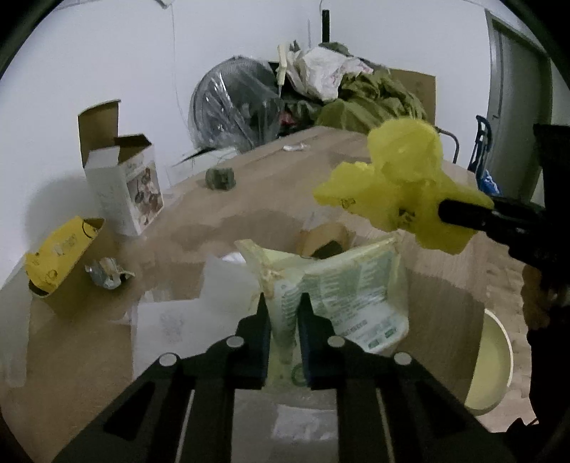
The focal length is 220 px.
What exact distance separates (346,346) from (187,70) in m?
0.84

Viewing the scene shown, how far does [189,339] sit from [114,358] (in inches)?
4.78

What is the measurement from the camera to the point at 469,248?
0.810 ft

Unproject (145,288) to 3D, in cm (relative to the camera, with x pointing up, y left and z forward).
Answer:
(-5.5, 16.6, 22.5)

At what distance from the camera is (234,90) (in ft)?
2.00

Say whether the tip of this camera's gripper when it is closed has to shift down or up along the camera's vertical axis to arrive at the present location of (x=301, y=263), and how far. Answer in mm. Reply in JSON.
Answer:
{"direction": "up", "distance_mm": 24}

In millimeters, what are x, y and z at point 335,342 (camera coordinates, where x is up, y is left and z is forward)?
(-38, -21, 76)

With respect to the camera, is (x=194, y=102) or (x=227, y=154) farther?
(x=227, y=154)

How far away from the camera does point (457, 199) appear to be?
0.395 ft

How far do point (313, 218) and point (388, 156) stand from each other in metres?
0.20

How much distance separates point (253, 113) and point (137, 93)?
398 mm

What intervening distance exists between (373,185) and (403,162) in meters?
0.03

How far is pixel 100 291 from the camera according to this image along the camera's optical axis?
0.21 metres

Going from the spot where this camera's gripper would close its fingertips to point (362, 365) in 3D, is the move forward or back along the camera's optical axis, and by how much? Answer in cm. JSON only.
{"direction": "back", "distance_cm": 6.7}

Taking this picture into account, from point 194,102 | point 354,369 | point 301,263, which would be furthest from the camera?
point 194,102

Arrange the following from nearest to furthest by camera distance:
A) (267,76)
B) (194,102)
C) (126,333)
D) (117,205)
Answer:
(126,333)
(117,205)
(194,102)
(267,76)

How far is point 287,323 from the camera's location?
0.350ft

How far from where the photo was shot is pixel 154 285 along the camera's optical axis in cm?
22.9

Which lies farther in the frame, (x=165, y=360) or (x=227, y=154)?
(x=227, y=154)

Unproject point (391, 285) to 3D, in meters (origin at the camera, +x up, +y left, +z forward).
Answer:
(-0.030, -0.076, 0.136)

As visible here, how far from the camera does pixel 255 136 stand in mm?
711

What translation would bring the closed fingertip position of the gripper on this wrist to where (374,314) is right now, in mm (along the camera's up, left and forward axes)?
(-13, -62, 0)

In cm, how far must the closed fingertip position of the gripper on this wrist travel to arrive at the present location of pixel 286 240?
15.6

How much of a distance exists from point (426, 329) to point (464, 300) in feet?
0.25

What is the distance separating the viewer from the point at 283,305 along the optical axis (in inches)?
4.11

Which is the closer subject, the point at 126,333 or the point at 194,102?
the point at 126,333

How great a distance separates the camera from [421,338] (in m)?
0.17
